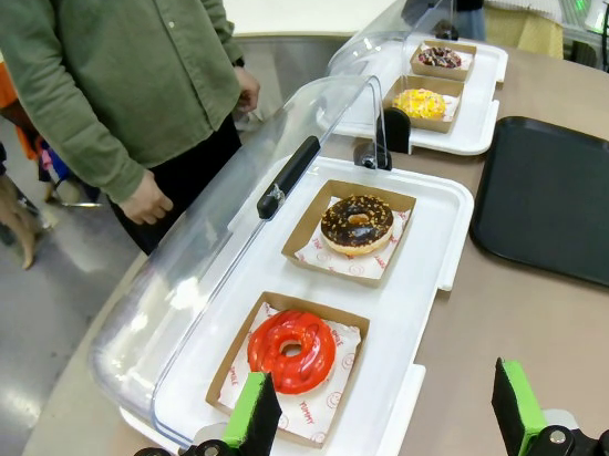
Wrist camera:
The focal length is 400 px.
> Which way does the black tray at (x=557, y=209) travel if it's shoved inward, toward the photo's middle, right or left?
Left.
> Which image direction, left or right, takes a centred tool toward the black tray at (x=557, y=209)?
Right.
